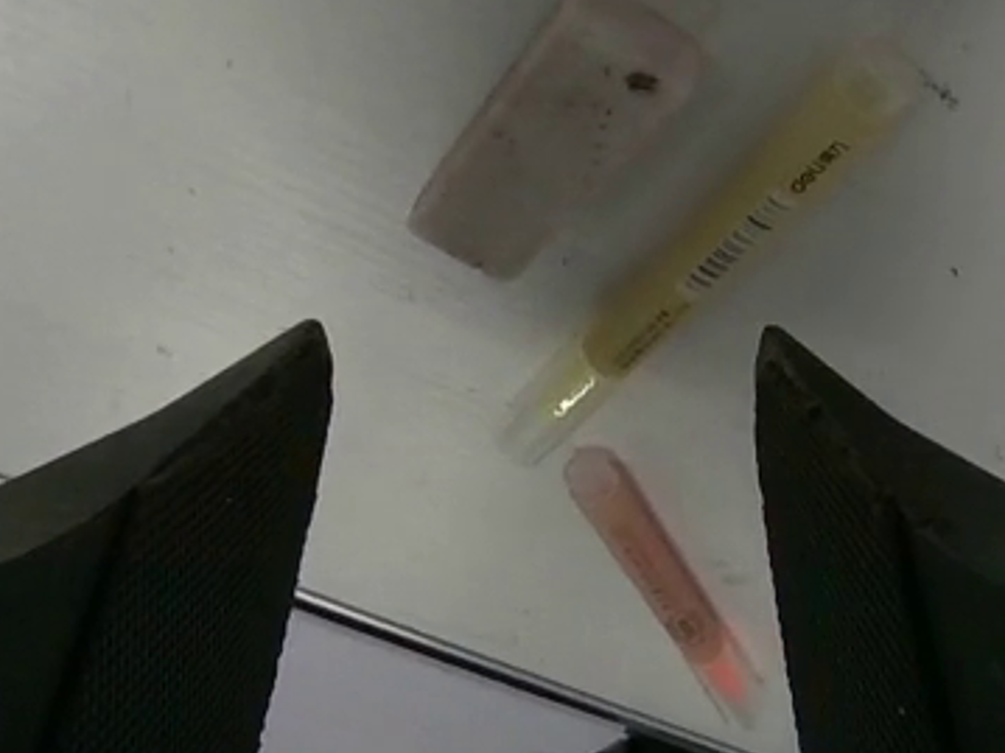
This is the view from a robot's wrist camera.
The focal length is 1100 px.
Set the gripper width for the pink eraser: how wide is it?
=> 2.2 centimetres
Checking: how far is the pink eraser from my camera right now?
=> 15.6 centimetres
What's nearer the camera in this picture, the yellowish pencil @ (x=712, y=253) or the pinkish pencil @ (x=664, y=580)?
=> the yellowish pencil
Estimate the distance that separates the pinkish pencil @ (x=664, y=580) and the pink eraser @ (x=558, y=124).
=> 14.4 centimetres
